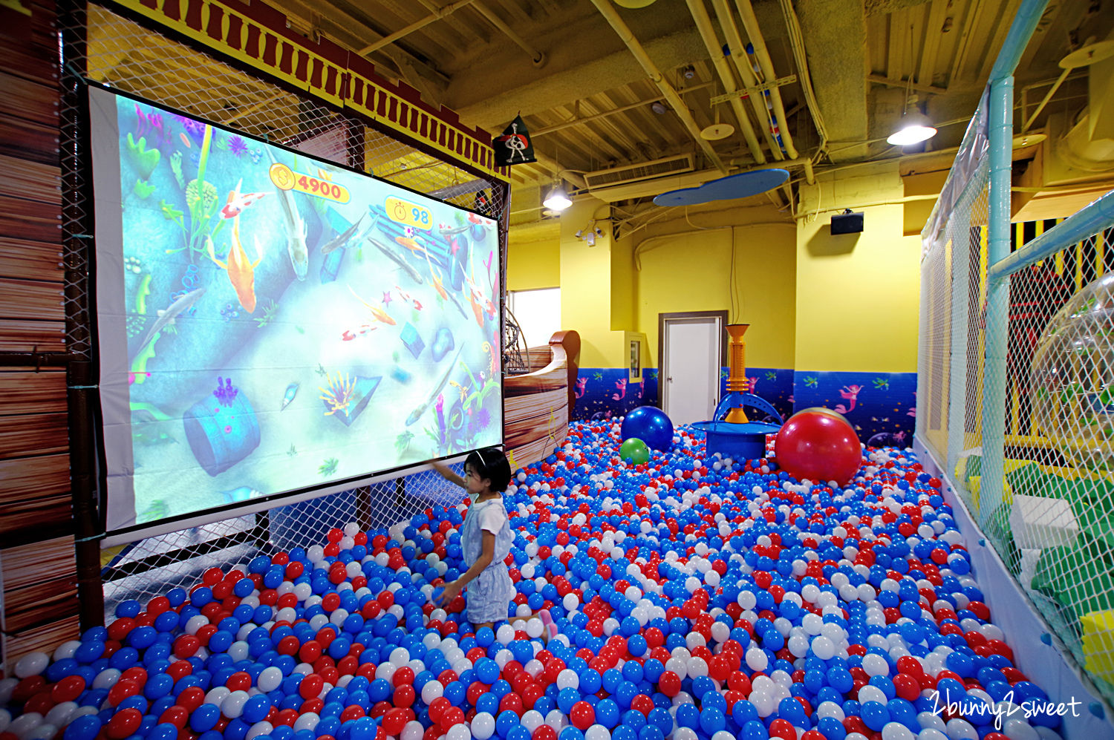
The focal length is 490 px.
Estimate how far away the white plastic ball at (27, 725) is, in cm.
139.9
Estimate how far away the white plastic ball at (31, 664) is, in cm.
160.8
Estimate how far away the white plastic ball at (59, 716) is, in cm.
144.2
